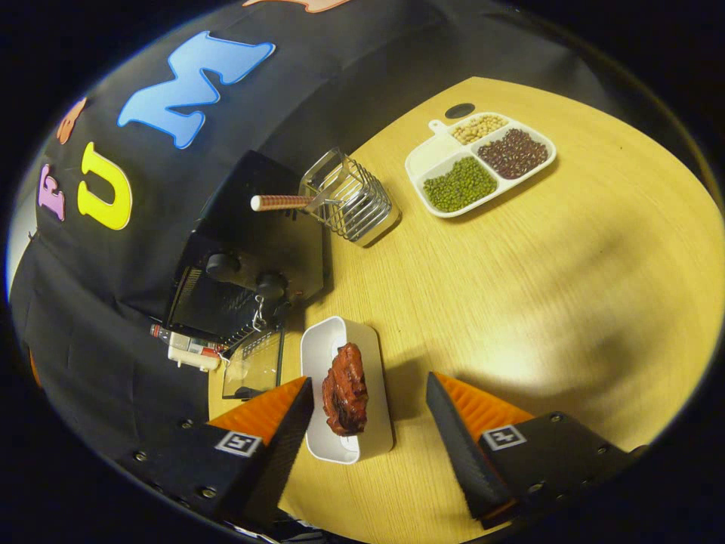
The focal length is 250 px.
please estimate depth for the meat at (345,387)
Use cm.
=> 12.3cm
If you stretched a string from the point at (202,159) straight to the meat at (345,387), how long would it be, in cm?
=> 60.5cm
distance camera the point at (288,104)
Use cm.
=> 35.8cm
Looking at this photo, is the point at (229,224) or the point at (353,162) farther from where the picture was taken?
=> the point at (353,162)
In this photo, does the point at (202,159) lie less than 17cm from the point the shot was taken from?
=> no
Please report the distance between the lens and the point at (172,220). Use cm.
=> 51.7cm
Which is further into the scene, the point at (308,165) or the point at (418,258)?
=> the point at (308,165)
